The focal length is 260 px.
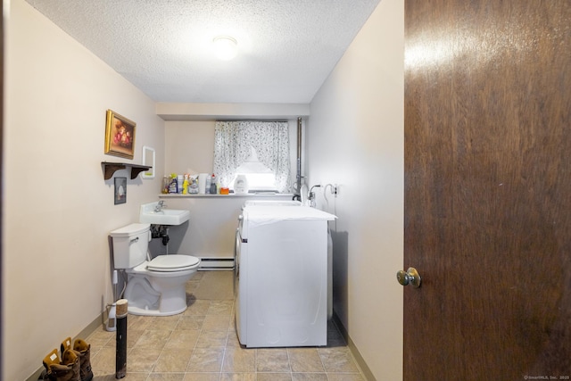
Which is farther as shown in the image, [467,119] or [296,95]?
[296,95]

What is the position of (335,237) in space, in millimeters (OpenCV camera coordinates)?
(452, 424, 2373)

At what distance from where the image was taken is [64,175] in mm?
1844

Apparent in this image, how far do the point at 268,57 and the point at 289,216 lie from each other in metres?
1.34

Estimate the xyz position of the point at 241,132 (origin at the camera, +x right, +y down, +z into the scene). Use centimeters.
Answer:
(-65, -85, 388)

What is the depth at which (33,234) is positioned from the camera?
1.59 metres

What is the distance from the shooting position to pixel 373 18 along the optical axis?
1612 mm

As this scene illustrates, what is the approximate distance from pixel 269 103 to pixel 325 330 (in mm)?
2767

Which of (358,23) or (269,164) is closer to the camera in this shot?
(358,23)

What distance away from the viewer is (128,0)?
1530 mm

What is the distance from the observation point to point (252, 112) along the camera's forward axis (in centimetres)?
357

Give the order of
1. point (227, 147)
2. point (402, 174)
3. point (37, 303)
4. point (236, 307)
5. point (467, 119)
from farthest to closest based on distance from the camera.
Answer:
point (227, 147), point (236, 307), point (37, 303), point (402, 174), point (467, 119)

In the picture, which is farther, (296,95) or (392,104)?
(296,95)

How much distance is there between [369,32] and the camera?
65.4 inches

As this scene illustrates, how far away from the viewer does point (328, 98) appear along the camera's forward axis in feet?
8.54

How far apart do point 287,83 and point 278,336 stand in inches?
94.1

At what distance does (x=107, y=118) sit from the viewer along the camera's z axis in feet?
7.71

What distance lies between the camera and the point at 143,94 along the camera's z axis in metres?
3.12

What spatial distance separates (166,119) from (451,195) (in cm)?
391

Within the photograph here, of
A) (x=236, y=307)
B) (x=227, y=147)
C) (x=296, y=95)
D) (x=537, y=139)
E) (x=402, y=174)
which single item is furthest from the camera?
(x=227, y=147)

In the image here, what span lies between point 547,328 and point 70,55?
2.74 m

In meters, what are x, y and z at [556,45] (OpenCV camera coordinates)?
(0.44, -0.24, 0.43)

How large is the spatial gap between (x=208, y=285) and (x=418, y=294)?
290cm
